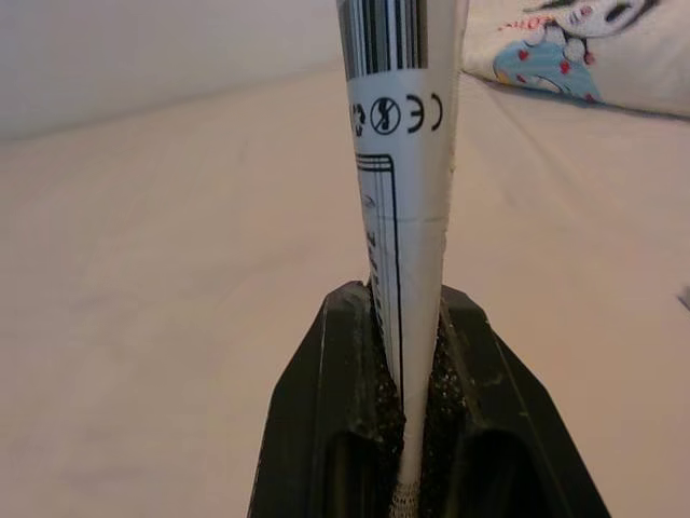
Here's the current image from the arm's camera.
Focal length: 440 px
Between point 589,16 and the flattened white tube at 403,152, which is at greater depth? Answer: Point 589,16 is further.
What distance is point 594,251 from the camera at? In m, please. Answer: Its depth is about 0.318 meters.
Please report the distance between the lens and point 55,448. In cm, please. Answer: Roughly 26.5 centimeters from the viewpoint.
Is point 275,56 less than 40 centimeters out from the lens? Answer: no
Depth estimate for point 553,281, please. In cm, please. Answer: The depth is 30.4 centimeters.
